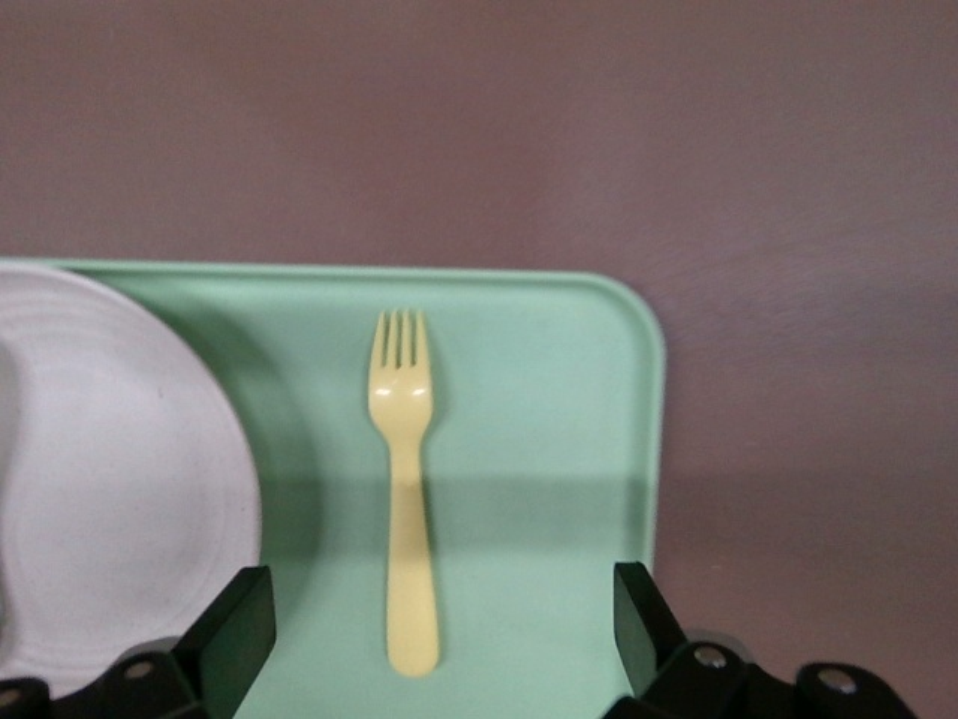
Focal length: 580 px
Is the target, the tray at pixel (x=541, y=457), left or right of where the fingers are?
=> Right.
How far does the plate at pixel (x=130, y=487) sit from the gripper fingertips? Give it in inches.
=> 6.5 inches.
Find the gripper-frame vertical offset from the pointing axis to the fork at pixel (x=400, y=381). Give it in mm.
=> Up 44 millimetres.
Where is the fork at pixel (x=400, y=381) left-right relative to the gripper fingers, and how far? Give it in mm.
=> Left 22 millimetres.
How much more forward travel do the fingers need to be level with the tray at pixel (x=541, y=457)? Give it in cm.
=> 7.9 centimetres.
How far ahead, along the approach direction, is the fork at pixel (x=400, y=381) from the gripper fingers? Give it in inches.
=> 3.0 inches.
